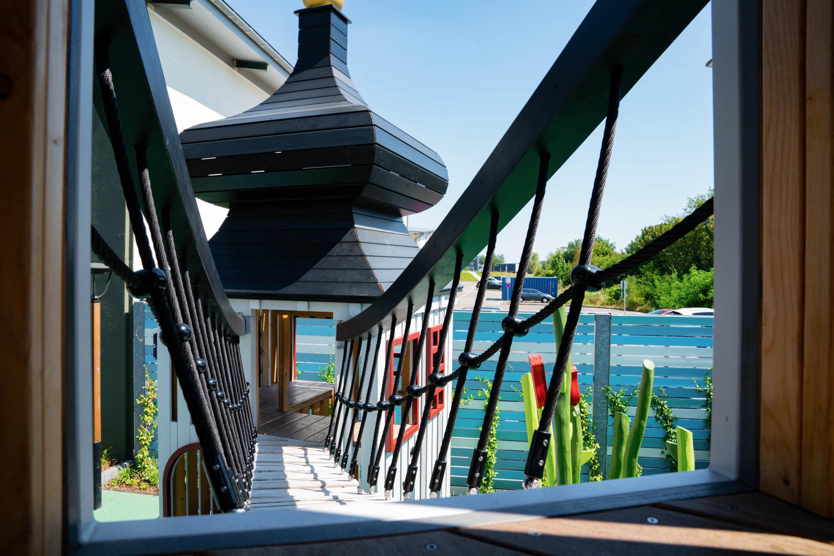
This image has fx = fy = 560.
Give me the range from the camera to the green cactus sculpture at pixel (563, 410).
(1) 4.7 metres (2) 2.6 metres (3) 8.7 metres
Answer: 1
